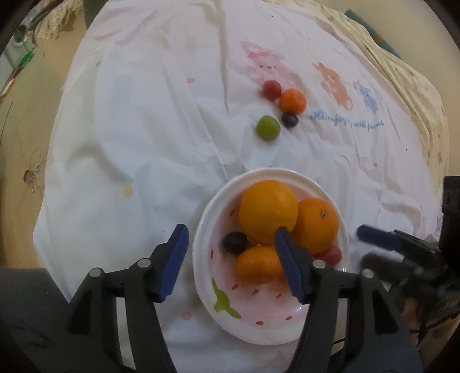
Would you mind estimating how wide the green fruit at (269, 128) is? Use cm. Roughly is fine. ~3 cm
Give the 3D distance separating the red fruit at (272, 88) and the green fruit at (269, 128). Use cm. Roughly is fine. ~8 cm
